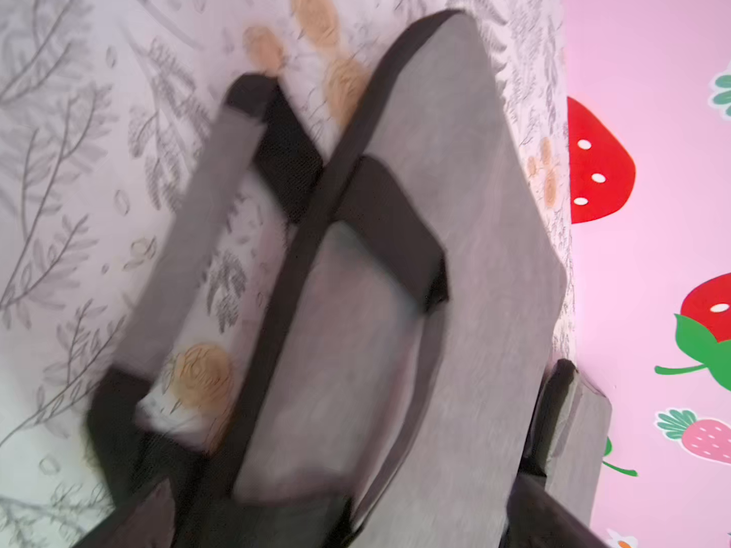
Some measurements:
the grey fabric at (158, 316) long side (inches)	4
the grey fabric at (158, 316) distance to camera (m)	0.14
